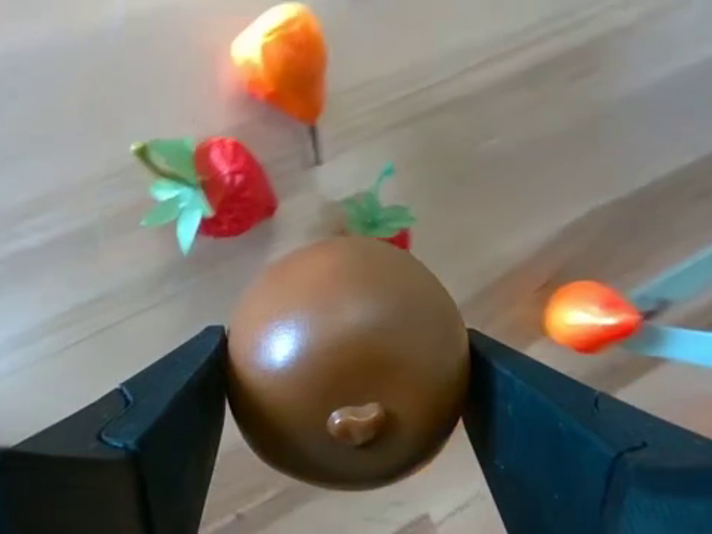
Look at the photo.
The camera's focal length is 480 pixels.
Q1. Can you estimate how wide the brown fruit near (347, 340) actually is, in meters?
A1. Close to 0.044 meters.

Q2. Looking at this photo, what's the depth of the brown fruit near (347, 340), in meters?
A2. Its depth is about 0.082 meters.

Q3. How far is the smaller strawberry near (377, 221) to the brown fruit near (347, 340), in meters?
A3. Looks like 0.101 meters.

